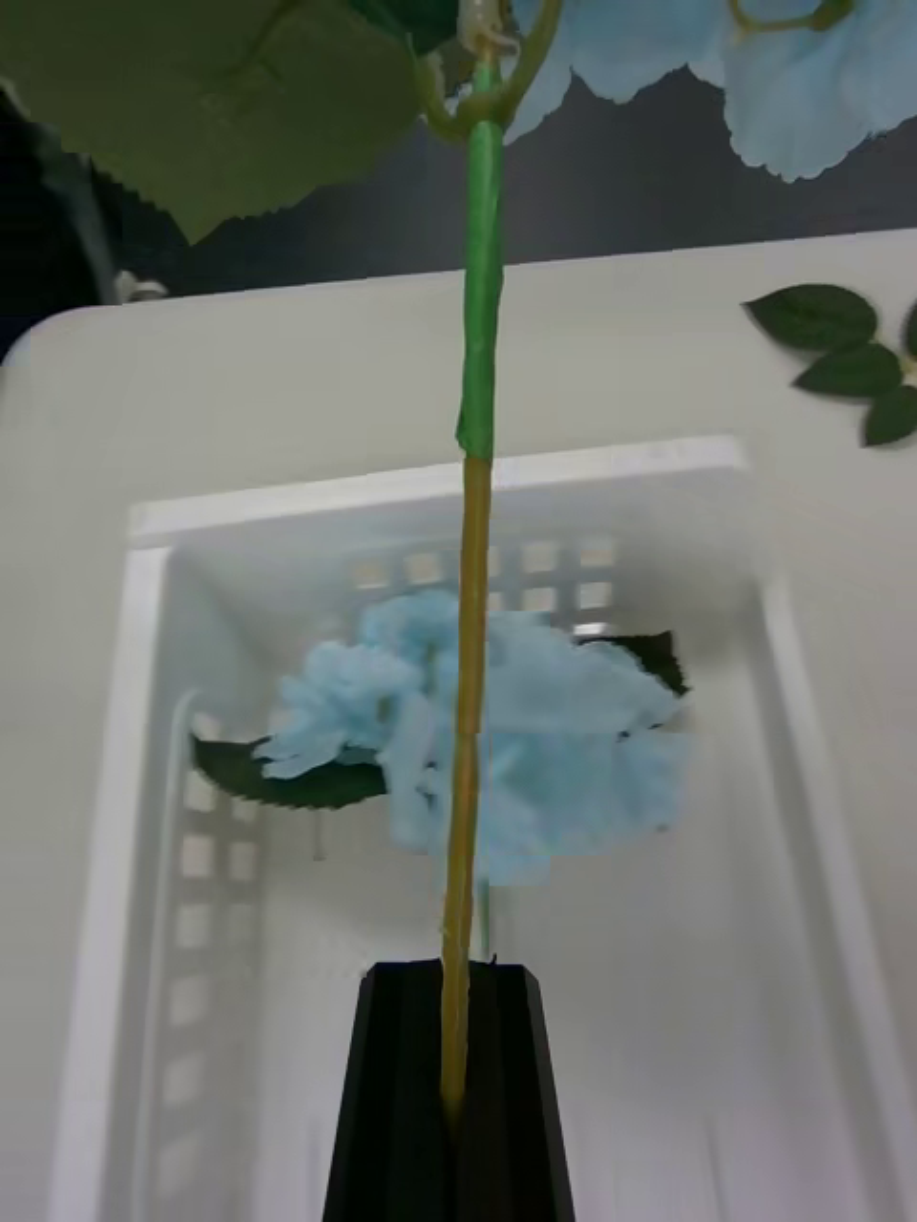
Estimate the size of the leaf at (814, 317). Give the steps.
Real span ≈ 6.6 cm
Edges: (755, 317), (875, 317)
Span in the image = 875 - 755 = 120 px
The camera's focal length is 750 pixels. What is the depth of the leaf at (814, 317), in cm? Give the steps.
Depth = focal length * real span / span in the image = 750 * 6.6 / 120 = 41.2 cm
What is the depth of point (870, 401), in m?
0.41
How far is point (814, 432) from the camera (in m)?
0.41
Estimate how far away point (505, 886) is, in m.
0.33
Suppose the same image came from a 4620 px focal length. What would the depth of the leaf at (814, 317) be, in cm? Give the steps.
Depth = focal length * real span / span in the image = 4620 * 6.6 / 120 = 254.1 cm
